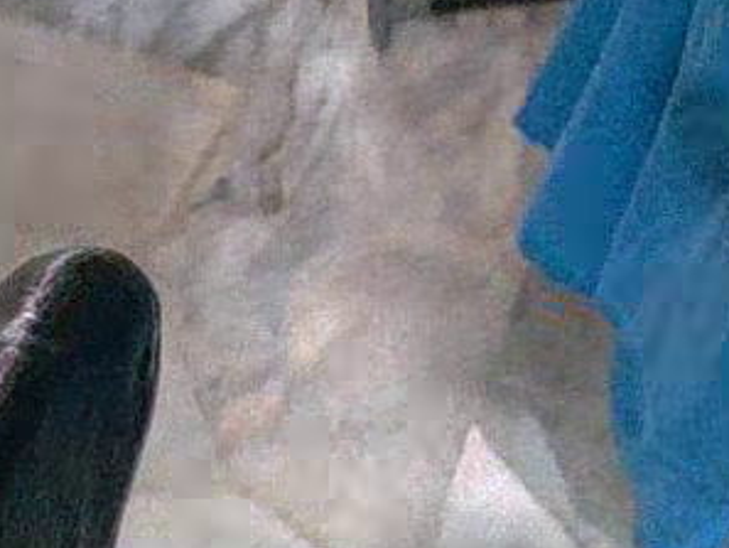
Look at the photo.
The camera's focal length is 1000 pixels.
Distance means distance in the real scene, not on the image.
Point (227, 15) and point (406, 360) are 36.6 cm apart.
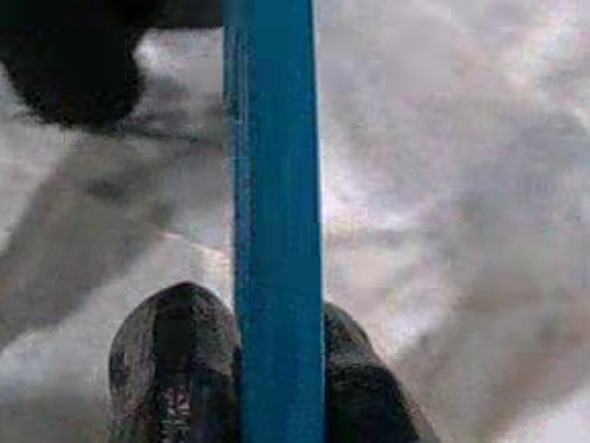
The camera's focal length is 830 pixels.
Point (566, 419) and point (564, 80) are 25.6 cm apart.
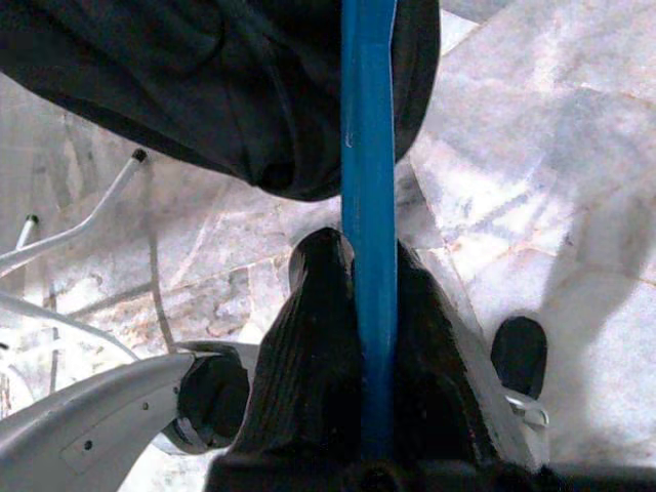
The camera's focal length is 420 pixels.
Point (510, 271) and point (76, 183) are 108.2 cm apart.
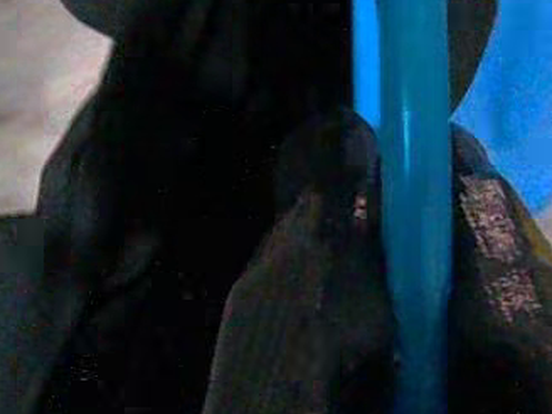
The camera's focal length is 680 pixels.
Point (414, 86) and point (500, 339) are 2.6 cm apart.
